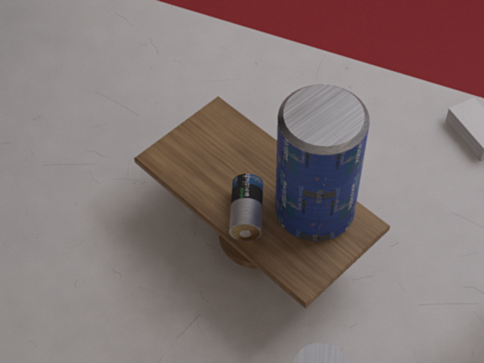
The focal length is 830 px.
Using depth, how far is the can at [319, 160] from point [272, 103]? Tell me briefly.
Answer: Straight-line distance, the can at [319, 160] to point [272, 103]: 28.5 cm.
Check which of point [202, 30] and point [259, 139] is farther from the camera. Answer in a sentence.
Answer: In this photo, of point [202, 30] and point [259, 139], the more distant one is point [202, 30].
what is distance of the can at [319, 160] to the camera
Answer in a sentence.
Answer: The distance between the camera and the can at [319, 160] comes out to 58.4 cm.
